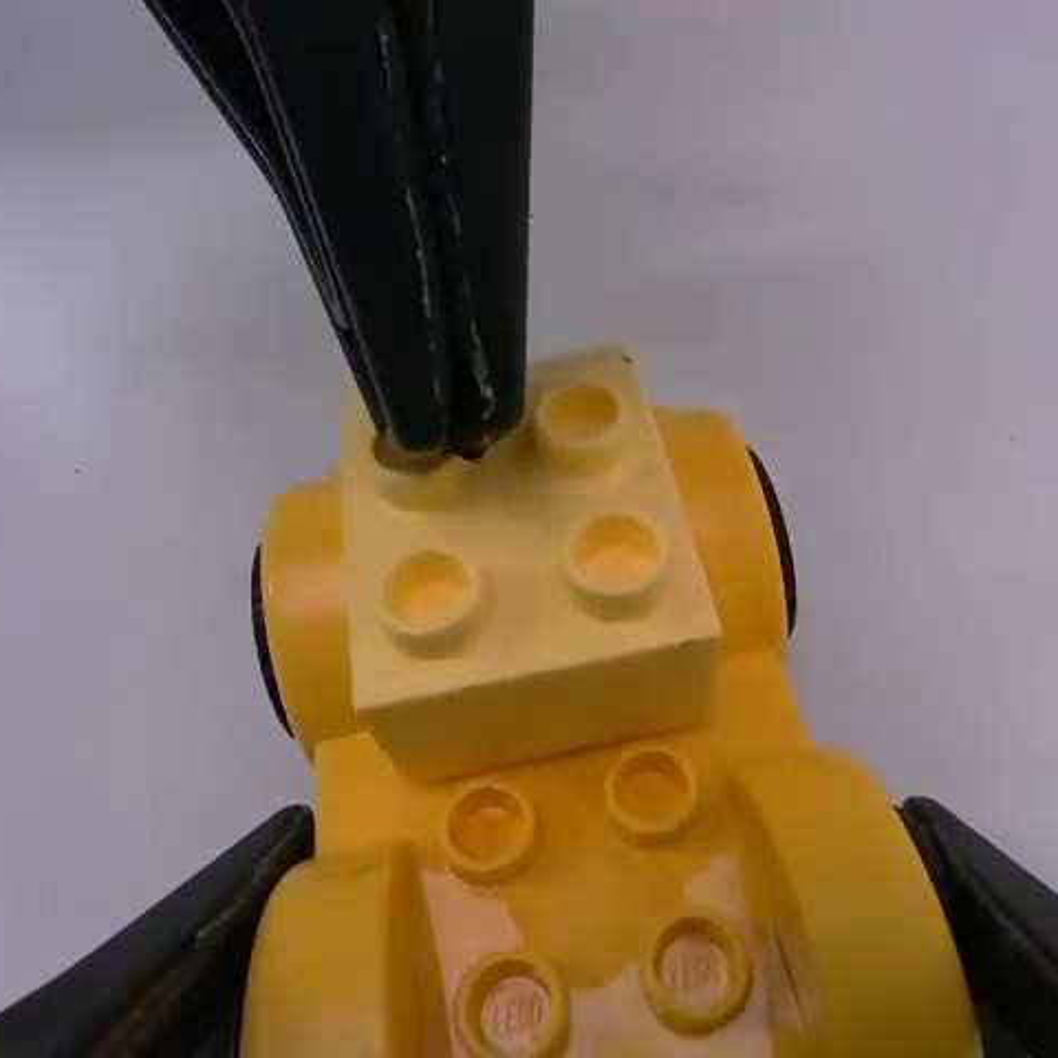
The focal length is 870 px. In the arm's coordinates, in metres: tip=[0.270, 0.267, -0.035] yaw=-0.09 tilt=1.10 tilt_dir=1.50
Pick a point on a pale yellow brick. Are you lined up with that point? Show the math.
Pale yellow brick: at (521, 578)
Spot straight below the gripper: (612, 856)
Error right in the image ≈ -0.007 m
Error up in the image ≈ 0.016 m
Image right, in the arm's axes = (cos(yaw), sin(yaw)) = (cos(-0.09), sin(-0.09)) = (0.996, -0.090)
Image up, in the arm's axes = (-sin(yaw), cos(yaw)) = (0.090, 0.996)
Move = error right * image right + error up * image up = -0.007 * (0.996, -0.090) + 0.016 * (0.090, 0.996) = (-0.006, 0.017) m
Goal = tip + move = (0.270, 0.267) + (-0.006, 0.017) = (0.264, 0.284) m
Length of the move = sqrt((-0.006)^2 + 0.017^2) = 0.018 m
Lined up (within 0.02 m)? 0.018 < 0.02, so yes
